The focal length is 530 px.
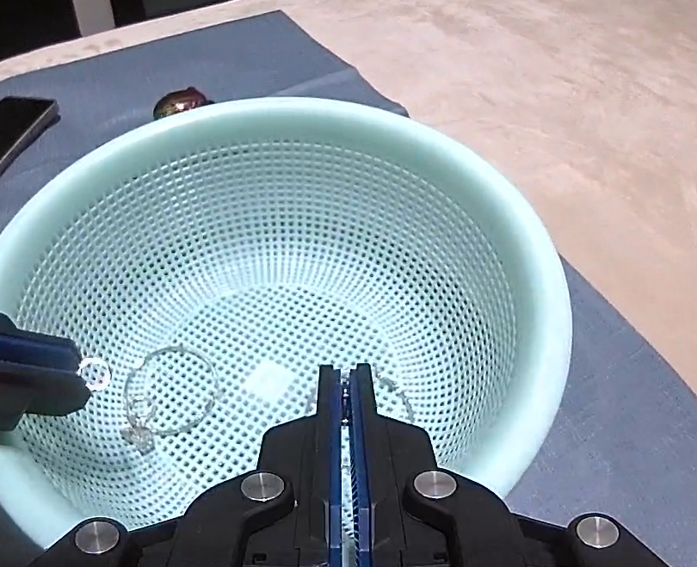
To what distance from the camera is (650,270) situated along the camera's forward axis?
26.0 cm

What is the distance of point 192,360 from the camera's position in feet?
0.748

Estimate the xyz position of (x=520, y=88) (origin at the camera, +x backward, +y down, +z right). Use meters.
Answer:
(-0.397, -0.158, 0.142)

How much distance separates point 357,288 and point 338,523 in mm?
177

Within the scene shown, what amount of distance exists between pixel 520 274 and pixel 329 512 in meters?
0.116

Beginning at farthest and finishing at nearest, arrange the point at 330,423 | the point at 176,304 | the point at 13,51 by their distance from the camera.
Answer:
the point at 13,51
the point at 176,304
the point at 330,423

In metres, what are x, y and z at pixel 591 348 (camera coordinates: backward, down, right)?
(-0.229, 0.032, 0.114)

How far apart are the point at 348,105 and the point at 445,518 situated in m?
0.191

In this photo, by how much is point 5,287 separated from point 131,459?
8.3 cm

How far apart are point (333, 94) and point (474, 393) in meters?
0.275

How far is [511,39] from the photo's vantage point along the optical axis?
0.472 m

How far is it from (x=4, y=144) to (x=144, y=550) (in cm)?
37.5

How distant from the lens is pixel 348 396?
0.372 ft

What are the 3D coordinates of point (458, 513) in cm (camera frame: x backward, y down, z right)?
(-7.4, 3.5, 1.7)

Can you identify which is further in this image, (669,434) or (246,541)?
(669,434)

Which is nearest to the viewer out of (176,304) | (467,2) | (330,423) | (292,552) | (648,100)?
(292,552)

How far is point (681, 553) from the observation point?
163mm

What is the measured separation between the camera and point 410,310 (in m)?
0.235

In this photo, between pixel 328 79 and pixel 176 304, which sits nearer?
pixel 176 304

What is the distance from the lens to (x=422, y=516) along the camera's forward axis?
0.077 m

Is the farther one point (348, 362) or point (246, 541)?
point (348, 362)

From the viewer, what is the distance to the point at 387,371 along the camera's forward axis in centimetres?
22.6

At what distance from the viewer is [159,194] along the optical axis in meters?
0.231
